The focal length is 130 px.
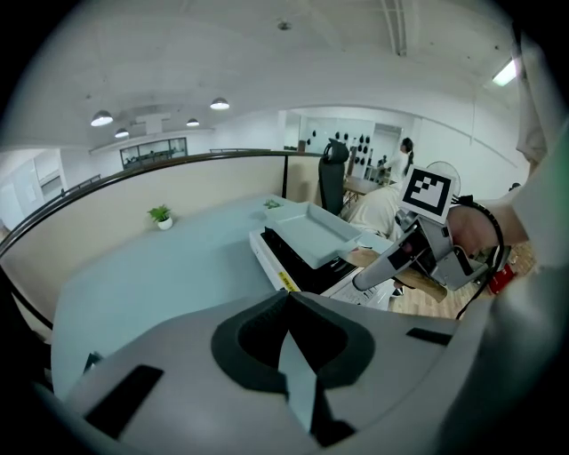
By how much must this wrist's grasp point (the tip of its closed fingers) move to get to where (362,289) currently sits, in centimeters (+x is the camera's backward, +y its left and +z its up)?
(-5.5, -10.0, -3.8)

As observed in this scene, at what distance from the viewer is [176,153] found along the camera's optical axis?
15.442 feet

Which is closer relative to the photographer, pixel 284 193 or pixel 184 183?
pixel 184 183

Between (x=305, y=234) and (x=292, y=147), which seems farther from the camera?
(x=292, y=147)

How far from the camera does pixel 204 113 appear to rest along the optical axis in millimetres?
4033

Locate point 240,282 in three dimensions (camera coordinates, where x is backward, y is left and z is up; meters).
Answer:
(-0.311, 0.114, -0.143)

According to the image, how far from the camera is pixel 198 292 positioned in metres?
0.268

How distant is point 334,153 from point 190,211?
0.924 m

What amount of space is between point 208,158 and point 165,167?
0.199 meters

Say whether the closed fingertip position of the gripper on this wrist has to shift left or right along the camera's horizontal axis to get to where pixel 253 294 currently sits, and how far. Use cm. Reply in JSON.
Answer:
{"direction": "left", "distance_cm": 8.2}

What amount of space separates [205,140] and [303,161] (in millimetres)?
6898

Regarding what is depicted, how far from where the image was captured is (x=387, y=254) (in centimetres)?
14.6

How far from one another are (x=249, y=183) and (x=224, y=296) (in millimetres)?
675

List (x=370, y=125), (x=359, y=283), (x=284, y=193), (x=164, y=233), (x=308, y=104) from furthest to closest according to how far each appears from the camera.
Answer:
(x=370, y=125) > (x=308, y=104) > (x=284, y=193) > (x=164, y=233) > (x=359, y=283)

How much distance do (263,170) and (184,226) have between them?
580 mm

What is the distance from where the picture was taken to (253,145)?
4.429 meters

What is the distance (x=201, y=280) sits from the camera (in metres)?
0.299

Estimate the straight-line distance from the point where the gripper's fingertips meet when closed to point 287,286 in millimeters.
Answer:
134

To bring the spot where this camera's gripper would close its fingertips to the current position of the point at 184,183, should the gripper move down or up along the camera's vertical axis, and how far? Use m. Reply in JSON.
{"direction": "up", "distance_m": 0.240}

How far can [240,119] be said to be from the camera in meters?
4.169

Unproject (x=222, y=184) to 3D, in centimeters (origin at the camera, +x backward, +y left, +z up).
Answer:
(-65.8, 33.6, 21.6)

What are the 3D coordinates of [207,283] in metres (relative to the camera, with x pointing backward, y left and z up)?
(-0.294, 0.197, -0.149)

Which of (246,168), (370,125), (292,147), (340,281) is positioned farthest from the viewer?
(292,147)

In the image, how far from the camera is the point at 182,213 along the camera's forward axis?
0.544 metres

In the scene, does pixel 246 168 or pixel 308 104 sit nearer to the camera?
pixel 246 168

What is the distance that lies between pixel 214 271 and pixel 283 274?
0.205 metres

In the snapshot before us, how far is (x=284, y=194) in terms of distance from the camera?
43.00 inches
